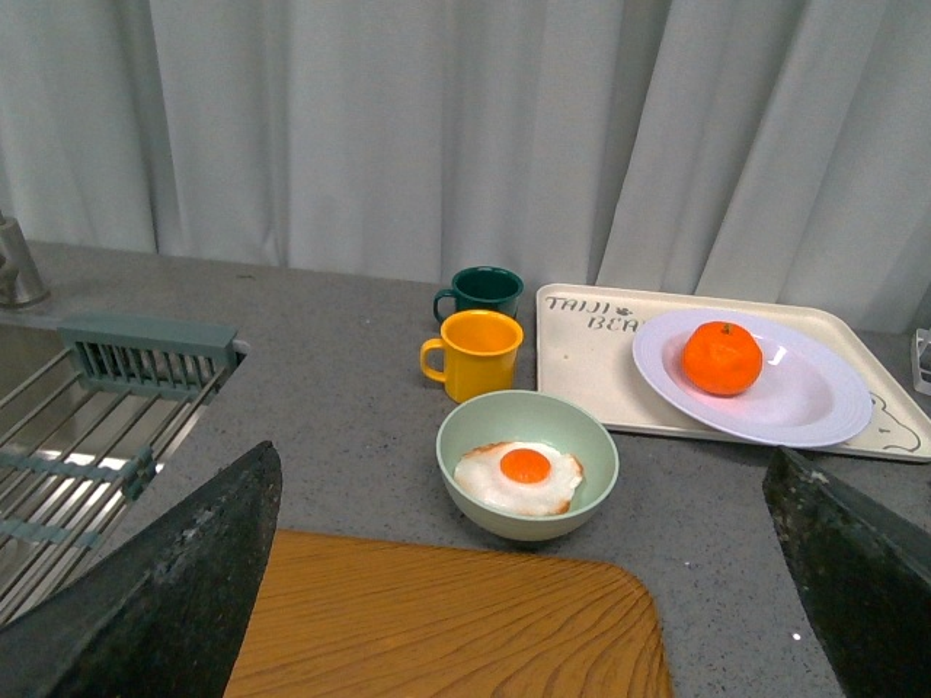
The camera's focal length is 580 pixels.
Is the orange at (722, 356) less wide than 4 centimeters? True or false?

false

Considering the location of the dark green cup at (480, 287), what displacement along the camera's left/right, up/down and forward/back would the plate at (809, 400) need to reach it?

33.3 centimeters left / 12.2 centimeters up / 6.0 centimeters forward

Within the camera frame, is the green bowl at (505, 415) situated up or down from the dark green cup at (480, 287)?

down

